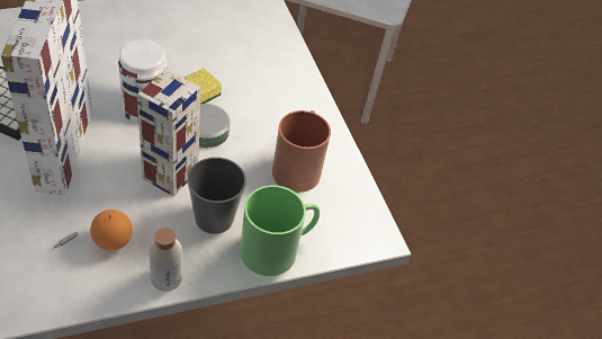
Out of the jar at <138, 72> and the box at <50, 80>, closest to the camera is the box.
The cup at <215, 187> lies at roughly one hundred seventeen centimetres from the camera.
Along the camera's viewing axis, the bottle at <165, 260> is one hundred two centimetres out.
From the viewpoint of this photo, the spot at pixel <45, 149> is one hundred eight centimetres away.
The depth at the spot at pixel <232, 94> is one hundred thirty-eight centimetres.
Given the spot at pixel <20, 77> and the spot at pixel <3, 132>, the farther one from the lens is the spot at pixel <3, 132>.
The z-distance from the camera to the spot at pixel <195, 205> is one hundred eleven centimetres.
